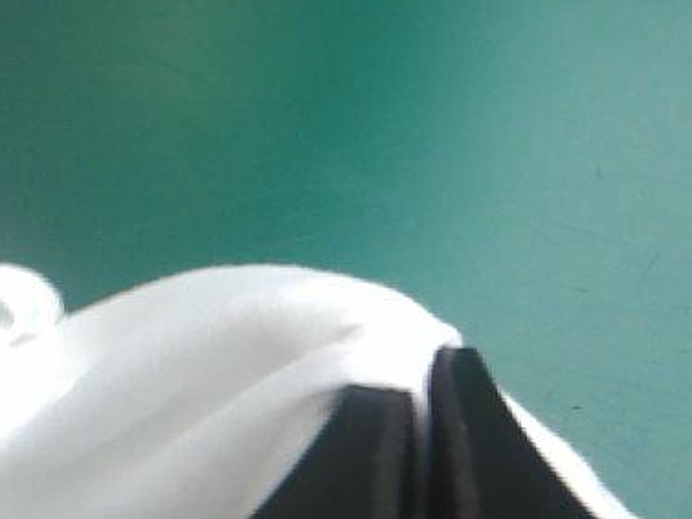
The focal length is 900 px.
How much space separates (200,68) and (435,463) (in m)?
0.431

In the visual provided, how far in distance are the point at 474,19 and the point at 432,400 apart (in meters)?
0.421

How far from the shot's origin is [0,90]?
510 mm

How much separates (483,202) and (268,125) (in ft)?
0.402

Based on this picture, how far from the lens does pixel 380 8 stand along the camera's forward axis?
1.649ft

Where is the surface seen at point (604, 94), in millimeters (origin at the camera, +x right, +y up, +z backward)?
(136, 86, -463)

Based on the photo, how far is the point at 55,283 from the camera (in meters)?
0.458

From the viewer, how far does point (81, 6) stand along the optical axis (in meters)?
0.528

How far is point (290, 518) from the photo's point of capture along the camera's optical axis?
82 mm

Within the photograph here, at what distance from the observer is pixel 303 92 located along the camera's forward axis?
48.6 cm

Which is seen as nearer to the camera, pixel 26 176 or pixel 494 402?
pixel 494 402

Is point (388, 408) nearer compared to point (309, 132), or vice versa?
point (388, 408)

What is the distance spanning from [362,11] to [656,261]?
0.213 m

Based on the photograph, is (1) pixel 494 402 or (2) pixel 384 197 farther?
(2) pixel 384 197

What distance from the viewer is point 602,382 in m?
0.404

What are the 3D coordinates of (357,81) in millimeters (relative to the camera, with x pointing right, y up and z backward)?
(6, 96, -485)

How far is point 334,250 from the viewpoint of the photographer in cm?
44.7
